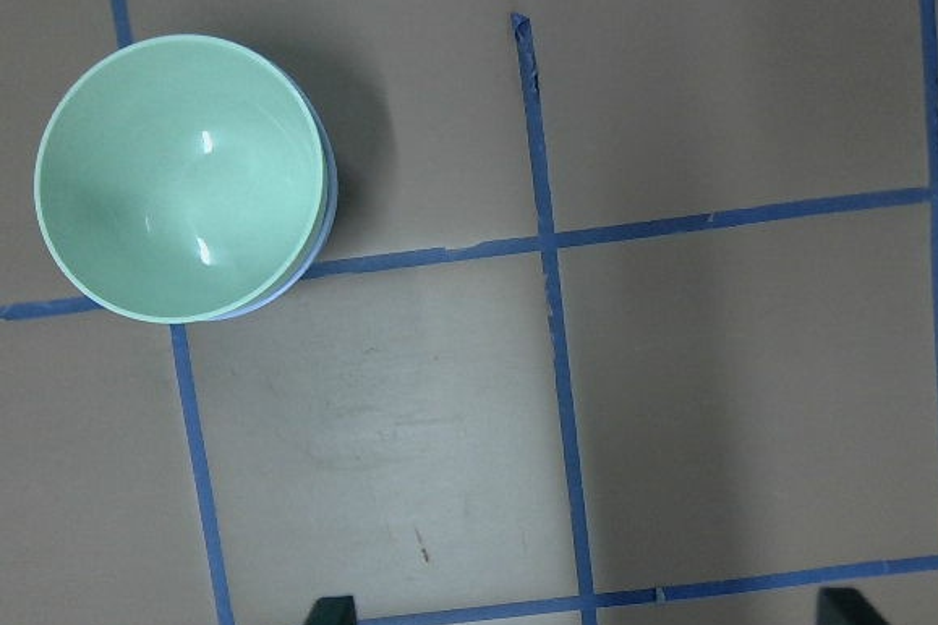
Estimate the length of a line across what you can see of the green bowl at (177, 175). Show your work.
Actual size ≈ 15.0 cm
Edge pixels: (35, 200), (333, 158)
Size in the image = √((333 − 35)² + (200 − 158)²) = 301 px
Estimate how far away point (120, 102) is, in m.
0.400
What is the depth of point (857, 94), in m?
0.451
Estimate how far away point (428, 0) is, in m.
0.446
